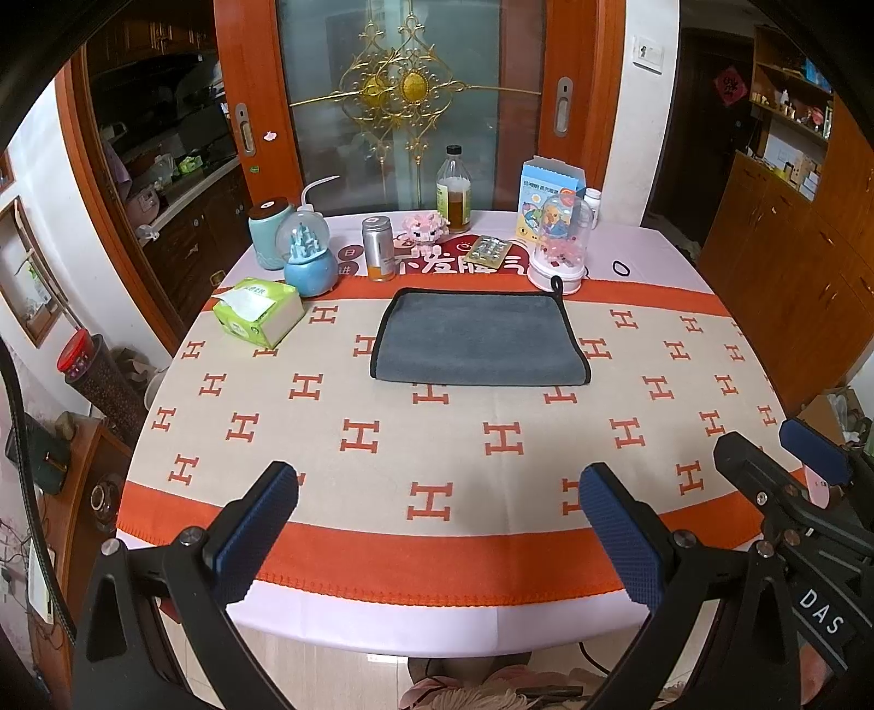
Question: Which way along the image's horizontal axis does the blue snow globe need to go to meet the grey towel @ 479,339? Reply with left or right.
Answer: Right

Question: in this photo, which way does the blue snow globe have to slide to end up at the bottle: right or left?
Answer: Right

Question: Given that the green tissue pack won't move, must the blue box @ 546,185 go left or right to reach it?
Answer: Left

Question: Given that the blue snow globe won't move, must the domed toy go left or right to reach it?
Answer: Left

